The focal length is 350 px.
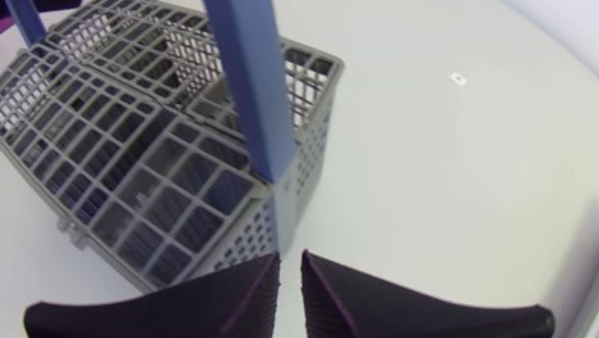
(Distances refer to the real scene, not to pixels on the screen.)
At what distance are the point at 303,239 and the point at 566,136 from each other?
1.063ft

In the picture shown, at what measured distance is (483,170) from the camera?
11.30 inches

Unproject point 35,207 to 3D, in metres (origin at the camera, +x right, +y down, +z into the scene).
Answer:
(-0.247, 0.036, 0.256)

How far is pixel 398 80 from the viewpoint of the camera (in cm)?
34.2

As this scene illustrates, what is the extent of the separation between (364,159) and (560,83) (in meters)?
0.324

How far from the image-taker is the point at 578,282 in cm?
22.8

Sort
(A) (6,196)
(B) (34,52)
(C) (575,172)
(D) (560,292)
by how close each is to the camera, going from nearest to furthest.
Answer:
(B) (34,52) → (D) (560,292) → (A) (6,196) → (C) (575,172)

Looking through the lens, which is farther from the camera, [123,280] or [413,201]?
[413,201]

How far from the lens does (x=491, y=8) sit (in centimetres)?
44.3

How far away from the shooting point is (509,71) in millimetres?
364

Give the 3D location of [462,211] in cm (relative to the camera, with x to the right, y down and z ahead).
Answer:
(13.5, 3.6, 26.6)

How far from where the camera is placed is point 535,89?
35.0 centimetres

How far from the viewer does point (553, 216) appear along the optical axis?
0.263 metres

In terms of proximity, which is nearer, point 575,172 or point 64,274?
point 64,274

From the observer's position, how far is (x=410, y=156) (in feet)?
0.960

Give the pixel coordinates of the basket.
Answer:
[126,141]

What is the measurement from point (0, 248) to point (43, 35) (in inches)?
7.94

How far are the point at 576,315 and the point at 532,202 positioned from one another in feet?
0.383
